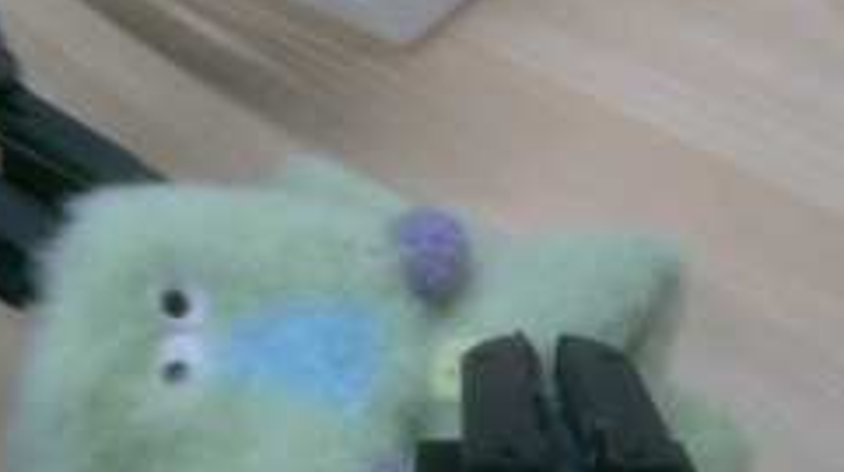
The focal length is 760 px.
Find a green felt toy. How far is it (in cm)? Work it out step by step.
Pixel: (264, 312)
Edges: (19, 404), (680, 299)
Apparent size = √((680 − 19)² + (404 − 299)²) = 669 px
Real size ≈ 10.0 cm
Distance from the camera = focal length × real size ÷ apparent size = 760 × 10.0 ÷ 669 = 11.4 cm
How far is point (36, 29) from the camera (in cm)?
30.0
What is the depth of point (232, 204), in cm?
11.4
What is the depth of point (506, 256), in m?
0.112
